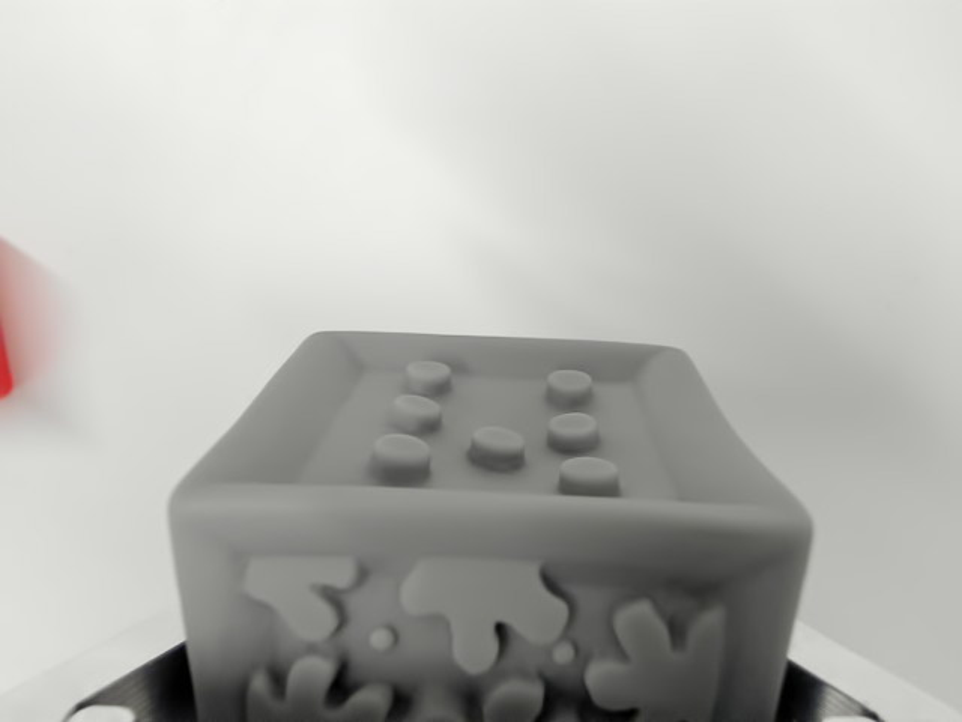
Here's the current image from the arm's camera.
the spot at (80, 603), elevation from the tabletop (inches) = 0.0
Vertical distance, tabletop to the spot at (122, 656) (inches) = 6.5
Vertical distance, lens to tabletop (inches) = 9.3
